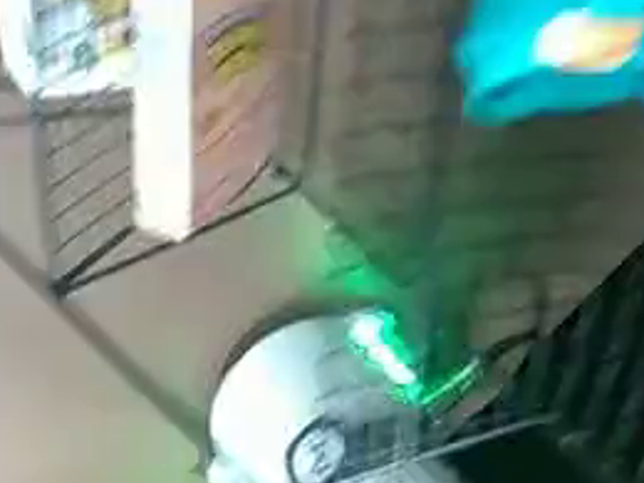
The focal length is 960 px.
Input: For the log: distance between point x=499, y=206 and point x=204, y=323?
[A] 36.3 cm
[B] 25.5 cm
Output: [B]
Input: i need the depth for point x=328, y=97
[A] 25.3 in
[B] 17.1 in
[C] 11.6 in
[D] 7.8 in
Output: [A]
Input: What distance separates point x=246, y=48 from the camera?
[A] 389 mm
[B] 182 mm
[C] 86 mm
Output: [A]
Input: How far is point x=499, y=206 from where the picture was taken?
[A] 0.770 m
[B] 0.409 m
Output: [A]
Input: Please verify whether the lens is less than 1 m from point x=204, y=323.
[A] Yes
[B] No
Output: [A]
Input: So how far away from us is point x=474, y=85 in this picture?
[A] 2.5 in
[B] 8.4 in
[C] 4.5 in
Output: [B]
